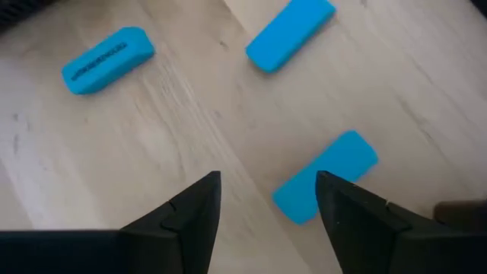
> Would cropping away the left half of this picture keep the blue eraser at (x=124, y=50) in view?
no
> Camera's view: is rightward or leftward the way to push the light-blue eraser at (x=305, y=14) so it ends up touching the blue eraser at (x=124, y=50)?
leftward
